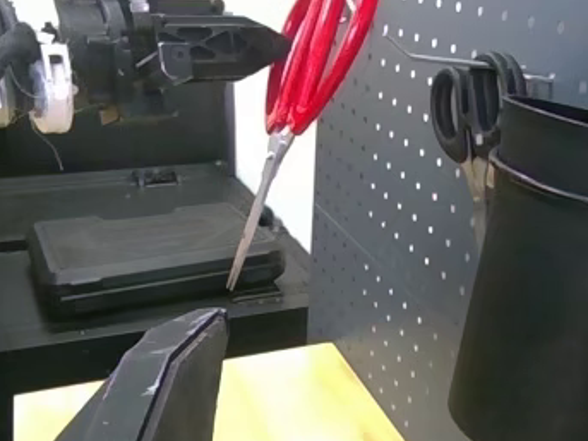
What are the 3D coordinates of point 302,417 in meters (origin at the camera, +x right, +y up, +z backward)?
(0.008, -0.167, -0.569)

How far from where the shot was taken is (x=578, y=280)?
0.654 ft

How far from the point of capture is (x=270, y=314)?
964mm

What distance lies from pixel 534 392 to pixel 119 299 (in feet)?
2.57

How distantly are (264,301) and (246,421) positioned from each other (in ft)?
1.41

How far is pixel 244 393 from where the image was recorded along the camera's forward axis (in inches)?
23.52

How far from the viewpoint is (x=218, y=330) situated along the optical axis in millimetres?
122

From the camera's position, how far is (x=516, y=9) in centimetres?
36.7

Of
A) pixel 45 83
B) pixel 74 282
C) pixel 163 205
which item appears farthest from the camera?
pixel 163 205

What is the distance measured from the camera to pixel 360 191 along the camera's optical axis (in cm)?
58.4

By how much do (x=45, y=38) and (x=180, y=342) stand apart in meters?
0.23

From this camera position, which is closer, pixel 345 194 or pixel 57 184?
pixel 345 194

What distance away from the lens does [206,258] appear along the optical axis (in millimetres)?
977

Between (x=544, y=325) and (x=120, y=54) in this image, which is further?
(x=120, y=54)

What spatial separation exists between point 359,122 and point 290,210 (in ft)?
2.29

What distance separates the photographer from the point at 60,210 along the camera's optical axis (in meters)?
1.29

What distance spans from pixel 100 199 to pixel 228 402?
847mm

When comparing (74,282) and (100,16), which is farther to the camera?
(74,282)

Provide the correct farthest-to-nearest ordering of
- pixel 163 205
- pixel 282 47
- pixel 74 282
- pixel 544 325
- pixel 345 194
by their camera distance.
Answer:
pixel 163 205
pixel 74 282
pixel 345 194
pixel 282 47
pixel 544 325

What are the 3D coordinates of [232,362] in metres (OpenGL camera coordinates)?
(-0.057, -0.133, -0.642)

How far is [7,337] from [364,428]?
20.65 inches

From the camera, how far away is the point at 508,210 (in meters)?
0.21

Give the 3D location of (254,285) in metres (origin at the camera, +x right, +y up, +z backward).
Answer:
(-0.056, -0.096, -1.022)
